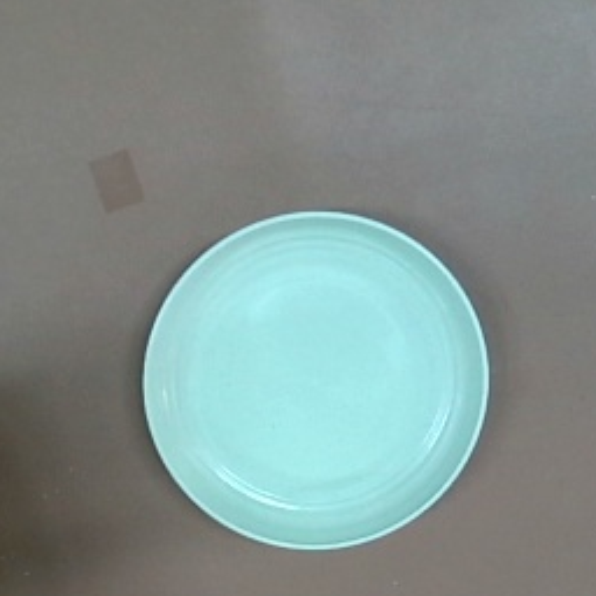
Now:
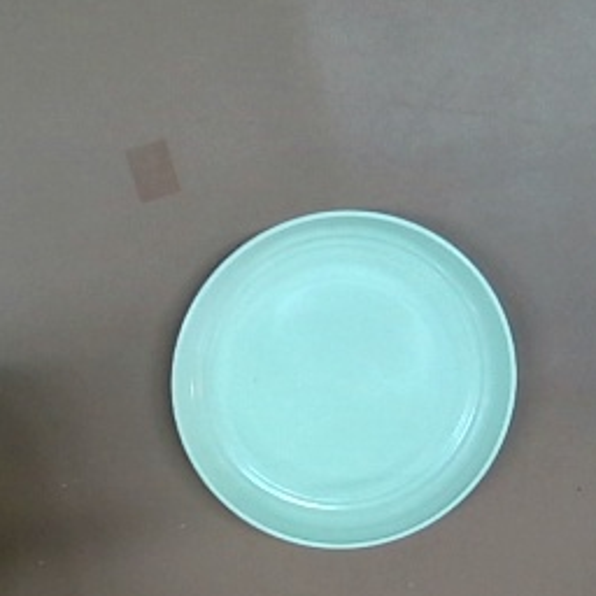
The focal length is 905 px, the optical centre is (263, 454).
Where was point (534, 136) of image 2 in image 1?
[496, 128]
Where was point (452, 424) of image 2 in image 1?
[428, 421]
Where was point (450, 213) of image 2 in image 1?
[416, 209]
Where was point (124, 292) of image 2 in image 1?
[94, 302]
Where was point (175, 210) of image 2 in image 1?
[141, 219]
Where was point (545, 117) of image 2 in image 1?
[507, 109]
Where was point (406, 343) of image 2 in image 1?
[377, 341]
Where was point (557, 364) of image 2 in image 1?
[532, 356]
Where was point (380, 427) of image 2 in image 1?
[356, 426]
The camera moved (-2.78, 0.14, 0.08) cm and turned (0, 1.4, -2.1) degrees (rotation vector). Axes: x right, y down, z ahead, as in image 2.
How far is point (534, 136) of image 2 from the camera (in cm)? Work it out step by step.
Same point in image 1: (496, 128)
Lens distortion: small
Without the rotation = (496, 128) rotated by (0, -1.4, 2.1) degrees = (484, 138)
Disparity in x = 484 − 534 = -50 px
Pixels from centre = 484 − 263 = 221 px
Depth = (focal length × move right − pixels from centre × move ahead) / disparity = (905 × (-2.78) − 221 × 0.08) / (-50) = (-2515.9 − 17.68) / (-50) = -2533.58 / (-50) = 50.7 cm
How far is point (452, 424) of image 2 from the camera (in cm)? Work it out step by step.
Same point in image 1: (428, 421)
Lens distortion: small
Without the rotation = (428, 421) rotated by (0, -1.4, 2.1) degrees = (406, 427)
Disparity in x = 406 − 452 = -46 px
Pixels from centre = 406 − 263 = 143 px
Depth = (focal length × move right − pixels from centre × move ahead) / disparity = (905 × (-2.78) − 143 × 0.08) / (-46) = (-2515.9 − 11.44) / (-46) = -2527.34 / (-46) = 54.9 cm
